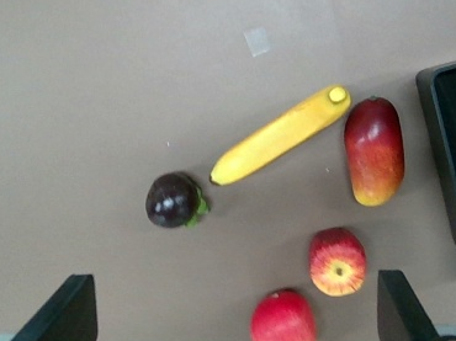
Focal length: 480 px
Where should a robot be, right or left of the long yellow banana at pixel [324, 106], to push it away from the side edge of the picture it's nearest?
Right.
Which border of the frame, right or left, lies furthest from the long yellow banana at pixel [324, 106]?
Left.
